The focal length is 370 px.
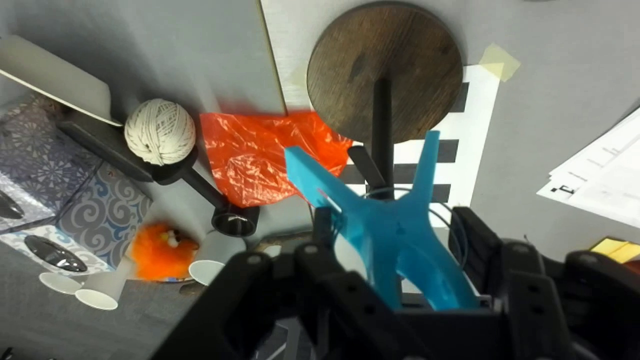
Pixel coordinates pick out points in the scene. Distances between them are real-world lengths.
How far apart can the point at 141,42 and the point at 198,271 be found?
0.37 m

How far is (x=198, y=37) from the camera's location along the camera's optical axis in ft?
1.33

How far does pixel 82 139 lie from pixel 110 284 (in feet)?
1.21

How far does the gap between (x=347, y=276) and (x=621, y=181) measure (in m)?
0.54

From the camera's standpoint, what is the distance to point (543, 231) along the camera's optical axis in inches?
22.23

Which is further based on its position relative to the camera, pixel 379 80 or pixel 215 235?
pixel 215 235

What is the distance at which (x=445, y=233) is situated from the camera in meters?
0.59

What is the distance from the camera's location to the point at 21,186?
1.373 ft

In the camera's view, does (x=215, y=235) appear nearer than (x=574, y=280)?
No

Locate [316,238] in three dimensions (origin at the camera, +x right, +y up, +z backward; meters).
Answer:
(-0.002, -0.021, -0.133)

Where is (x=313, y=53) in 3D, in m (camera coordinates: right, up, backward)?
(-0.008, 0.137, -0.395)

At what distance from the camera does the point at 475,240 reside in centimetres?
13.9

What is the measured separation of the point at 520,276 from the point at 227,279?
8.2cm

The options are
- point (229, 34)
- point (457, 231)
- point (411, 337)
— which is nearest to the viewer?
point (411, 337)

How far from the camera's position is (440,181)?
51.7 centimetres

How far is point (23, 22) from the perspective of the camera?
419mm

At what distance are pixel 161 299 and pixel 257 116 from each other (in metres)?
2.76

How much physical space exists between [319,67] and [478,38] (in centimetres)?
16.6

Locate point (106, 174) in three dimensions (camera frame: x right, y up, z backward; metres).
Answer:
(-0.316, 0.009, -0.539)

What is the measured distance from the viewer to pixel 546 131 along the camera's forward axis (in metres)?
0.44

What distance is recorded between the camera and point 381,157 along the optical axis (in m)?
0.31

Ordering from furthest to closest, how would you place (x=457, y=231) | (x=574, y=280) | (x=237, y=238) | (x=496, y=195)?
1. (x=237, y=238)
2. (x=496, y=195)
3. (x=457, y=231)
4. (x=574, y=280)

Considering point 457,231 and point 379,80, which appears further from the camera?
point 379,80
